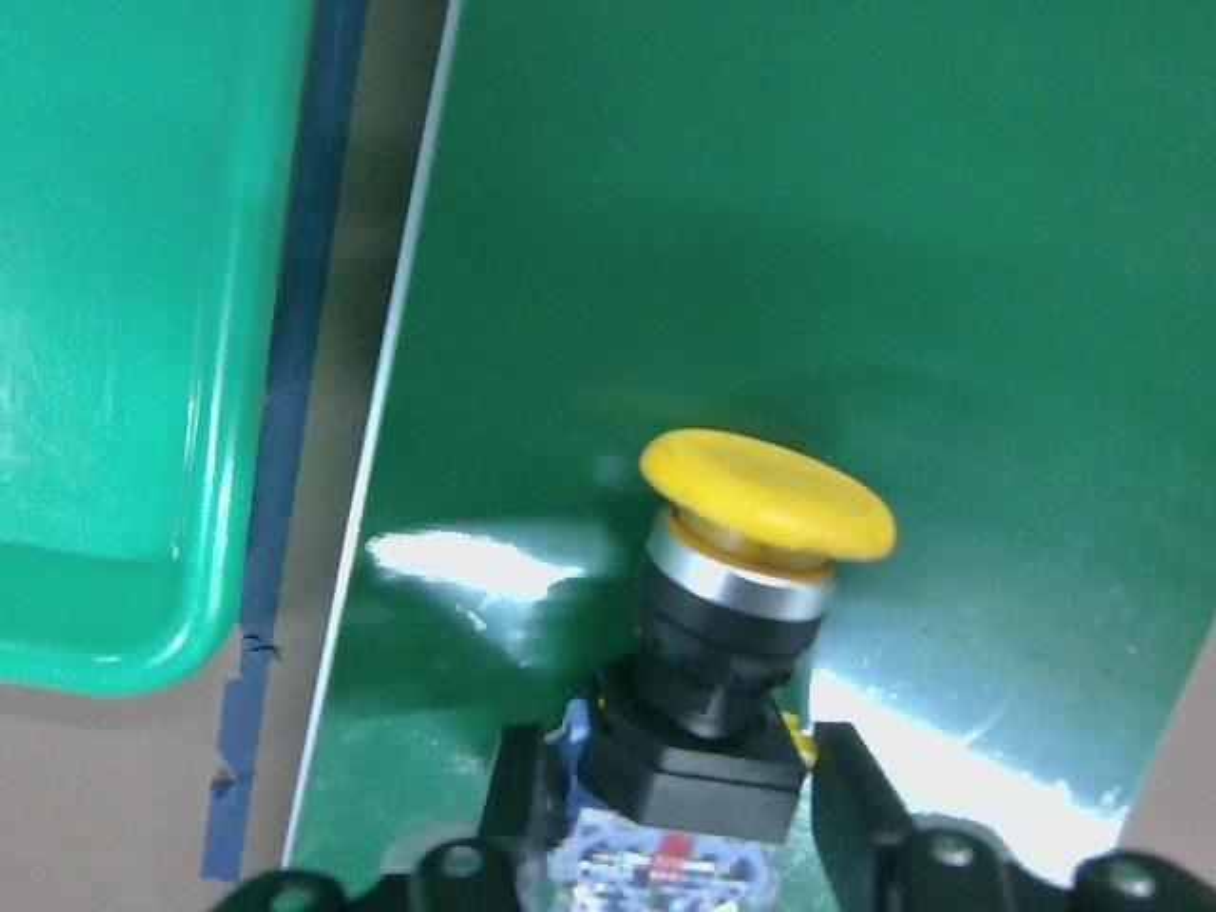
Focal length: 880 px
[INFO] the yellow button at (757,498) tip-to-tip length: 3.9 cm
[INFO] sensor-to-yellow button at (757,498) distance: 12.4 cm
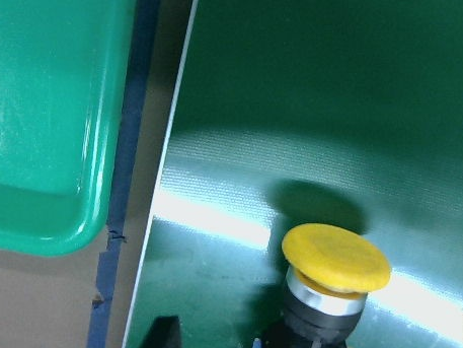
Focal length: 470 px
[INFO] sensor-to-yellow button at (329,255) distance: 16.2 cm
